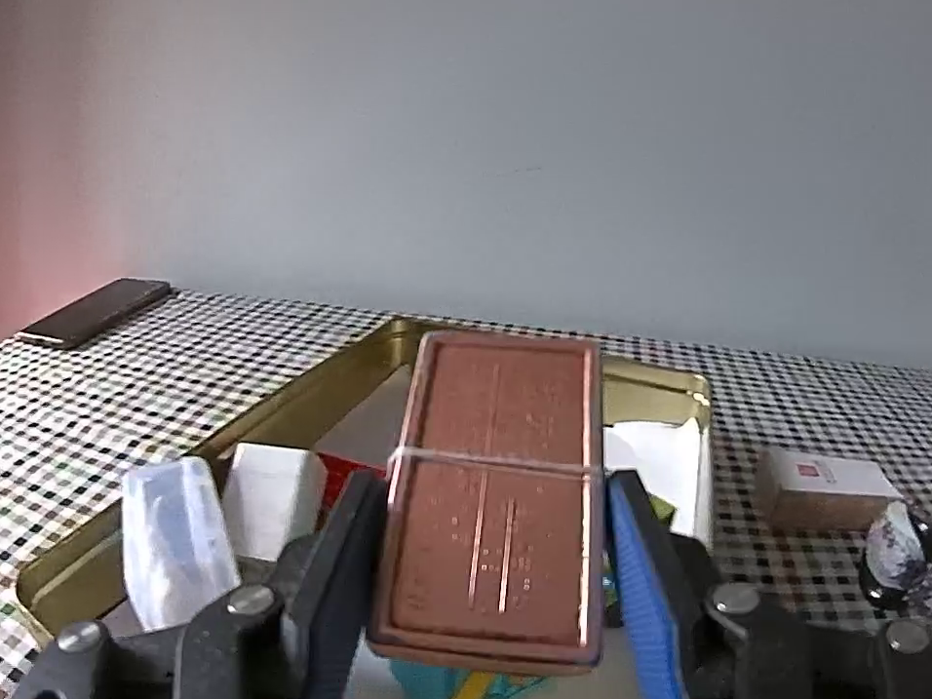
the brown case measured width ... 1.6 in
